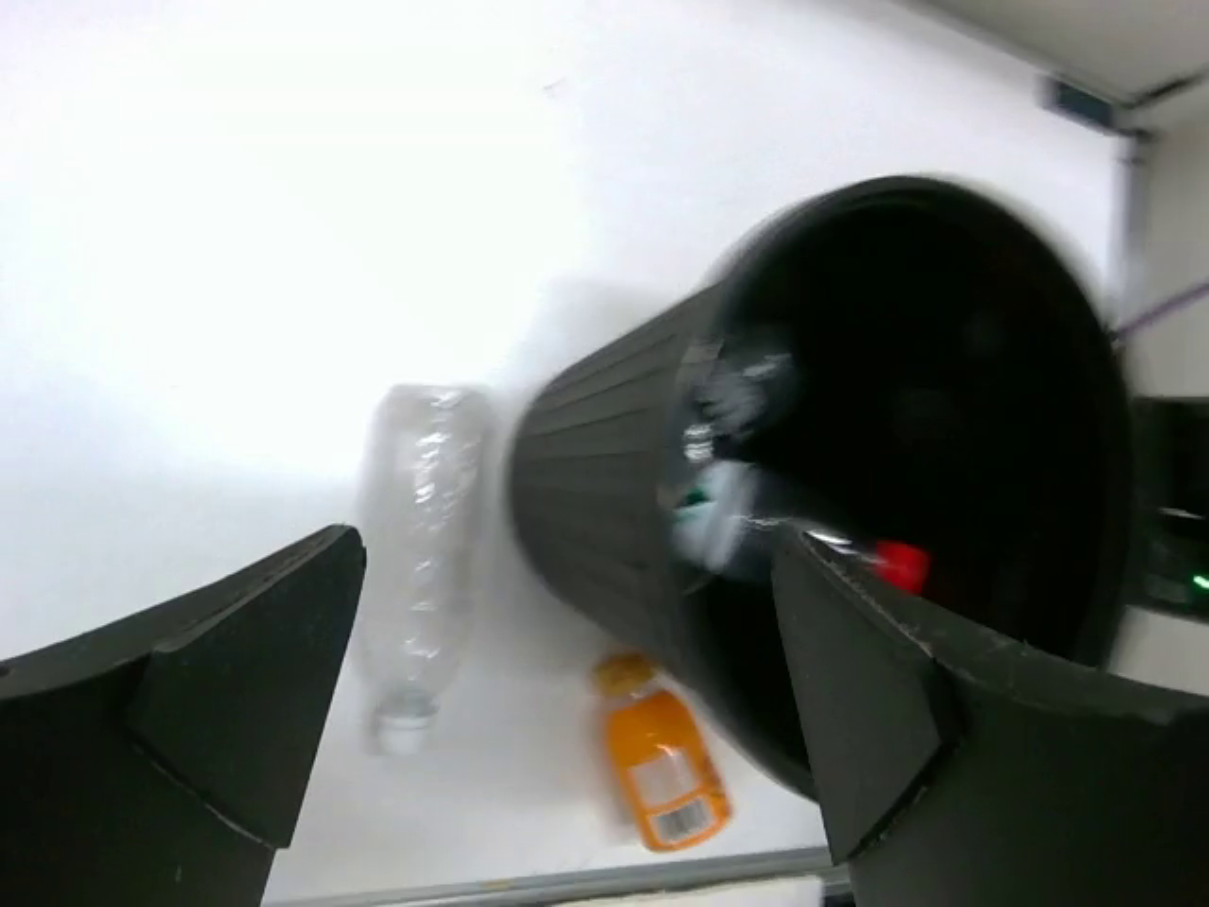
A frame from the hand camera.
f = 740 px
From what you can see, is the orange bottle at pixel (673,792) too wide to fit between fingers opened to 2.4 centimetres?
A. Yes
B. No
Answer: A. Yes
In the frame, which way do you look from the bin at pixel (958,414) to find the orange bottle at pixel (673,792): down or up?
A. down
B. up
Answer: A. down
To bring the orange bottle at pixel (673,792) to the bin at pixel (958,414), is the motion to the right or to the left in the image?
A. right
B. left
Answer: A. right
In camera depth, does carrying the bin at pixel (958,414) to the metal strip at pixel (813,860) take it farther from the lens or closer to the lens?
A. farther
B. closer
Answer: A. farther
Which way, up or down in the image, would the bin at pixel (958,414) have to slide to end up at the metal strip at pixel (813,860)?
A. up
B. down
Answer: B. down
